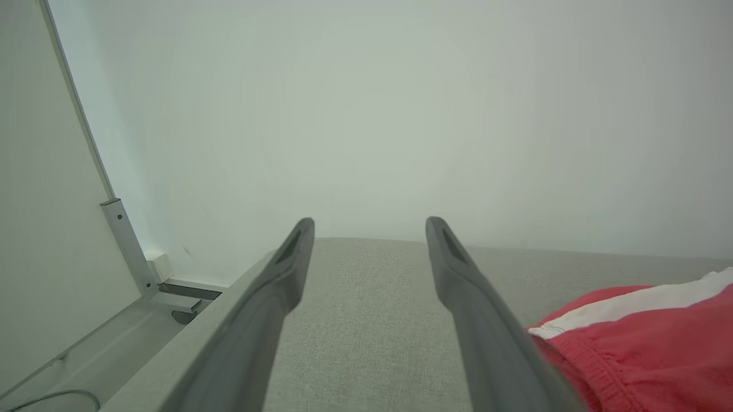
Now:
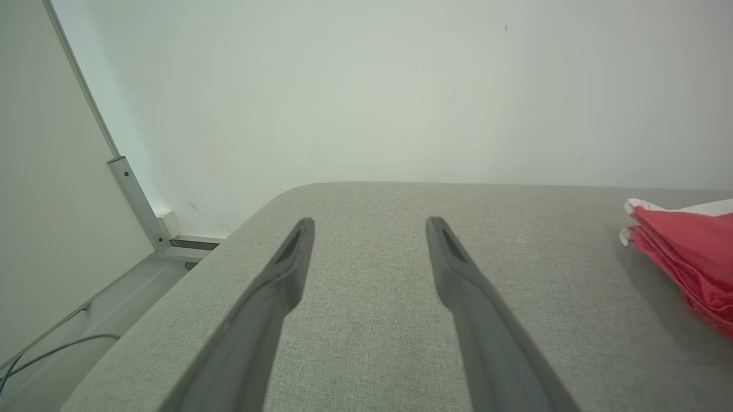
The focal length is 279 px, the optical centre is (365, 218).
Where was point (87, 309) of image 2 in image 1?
[64, 358]
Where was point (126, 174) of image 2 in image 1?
[119, 217]
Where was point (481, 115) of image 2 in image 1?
[486, 172]
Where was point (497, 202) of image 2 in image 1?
[509, 277]
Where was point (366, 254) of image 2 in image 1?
[363, 345]
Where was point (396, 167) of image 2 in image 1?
[398, 221]
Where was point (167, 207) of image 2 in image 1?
[159, 249]
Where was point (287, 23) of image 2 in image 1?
[291, 78]
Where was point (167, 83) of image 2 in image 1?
[169, 129]
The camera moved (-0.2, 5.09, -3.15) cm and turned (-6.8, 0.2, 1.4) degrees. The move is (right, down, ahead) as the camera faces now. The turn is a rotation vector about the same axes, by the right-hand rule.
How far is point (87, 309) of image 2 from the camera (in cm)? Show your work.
In image 1: (64, 358)
Lens distortion: too large to triangulate
Estimated depth ≈ 72.6 cm
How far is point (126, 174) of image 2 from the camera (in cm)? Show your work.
In image 1: (119, 217)
Lens distortion: too large to triangulate
Estimated depth ≈ 82.0 cm
